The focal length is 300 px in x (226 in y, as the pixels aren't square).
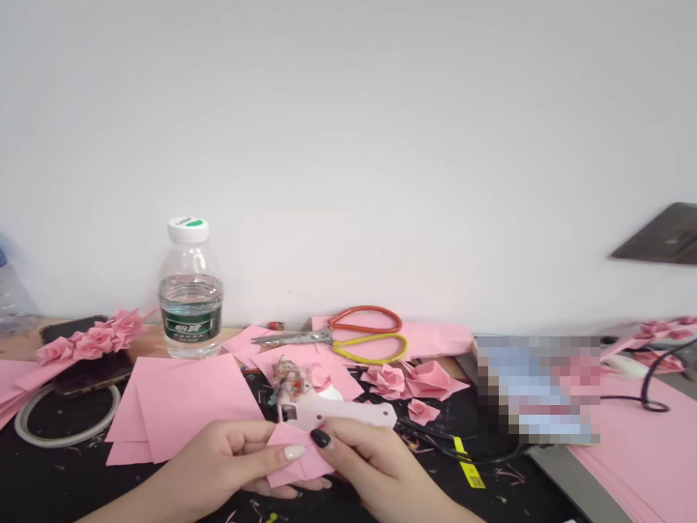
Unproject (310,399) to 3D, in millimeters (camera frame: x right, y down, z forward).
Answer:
(-36, 184, 283)

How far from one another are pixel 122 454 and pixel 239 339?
201 millimetres

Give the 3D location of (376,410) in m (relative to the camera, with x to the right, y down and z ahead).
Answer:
(0.028, 0.195, 0.288)

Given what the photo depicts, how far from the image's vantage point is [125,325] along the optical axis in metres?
0.290

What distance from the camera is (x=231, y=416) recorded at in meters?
0.254

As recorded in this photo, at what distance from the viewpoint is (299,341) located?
1.277ft

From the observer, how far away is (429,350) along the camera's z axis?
42.4 cm

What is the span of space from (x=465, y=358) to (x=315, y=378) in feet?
0.752

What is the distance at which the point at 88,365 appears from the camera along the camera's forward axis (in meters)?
0.272

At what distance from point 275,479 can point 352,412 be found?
0.107m

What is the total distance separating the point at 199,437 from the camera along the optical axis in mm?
186

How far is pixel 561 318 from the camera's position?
21.99 inches

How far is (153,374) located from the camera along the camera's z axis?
26.5 centimetres

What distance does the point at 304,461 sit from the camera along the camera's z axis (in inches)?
7.80

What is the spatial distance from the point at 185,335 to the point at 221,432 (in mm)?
132

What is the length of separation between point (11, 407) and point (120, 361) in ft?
0.334

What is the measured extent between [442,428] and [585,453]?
0.433ft

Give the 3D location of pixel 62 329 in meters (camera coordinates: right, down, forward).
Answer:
(-0.353, 0.109, 0.303)
